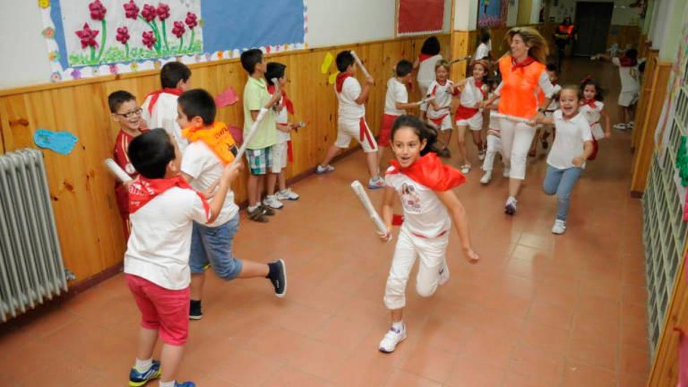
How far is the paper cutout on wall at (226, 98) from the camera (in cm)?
402.0
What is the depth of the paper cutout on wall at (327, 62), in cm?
523.4
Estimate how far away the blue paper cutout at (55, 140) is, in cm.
287.9
